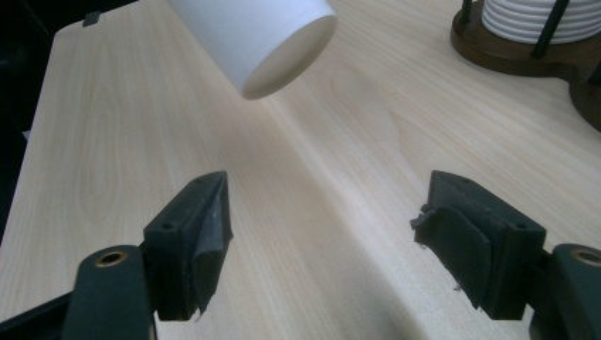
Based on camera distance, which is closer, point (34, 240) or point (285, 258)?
point (285, 258)

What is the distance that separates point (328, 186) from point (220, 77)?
161mm

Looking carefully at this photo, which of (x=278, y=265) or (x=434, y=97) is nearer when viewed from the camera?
(x=278, y=265)

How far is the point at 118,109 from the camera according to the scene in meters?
0.27

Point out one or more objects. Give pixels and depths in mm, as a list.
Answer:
- cup [262, 36]: 113 mm

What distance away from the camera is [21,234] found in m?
0.19

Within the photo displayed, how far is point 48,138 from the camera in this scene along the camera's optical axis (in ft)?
0.85

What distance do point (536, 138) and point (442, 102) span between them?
2.21 inches

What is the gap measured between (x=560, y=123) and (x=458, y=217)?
0.15 meters

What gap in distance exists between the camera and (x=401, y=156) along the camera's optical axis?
0.18 metres

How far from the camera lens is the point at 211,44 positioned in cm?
12.6

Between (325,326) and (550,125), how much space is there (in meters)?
0.17

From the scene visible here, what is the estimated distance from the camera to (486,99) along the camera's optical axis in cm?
19.7

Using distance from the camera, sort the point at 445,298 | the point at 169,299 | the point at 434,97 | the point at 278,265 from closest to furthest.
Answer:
the point at 169,299 → the point at 445,298 → the point at 278,265 → the point at 434,97

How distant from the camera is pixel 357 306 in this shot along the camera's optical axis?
131 millimetres

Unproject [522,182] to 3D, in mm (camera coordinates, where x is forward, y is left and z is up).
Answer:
(155, -112, -6)

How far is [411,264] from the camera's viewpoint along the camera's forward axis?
13.9cm

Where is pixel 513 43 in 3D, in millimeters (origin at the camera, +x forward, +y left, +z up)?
(211, -147, 87)
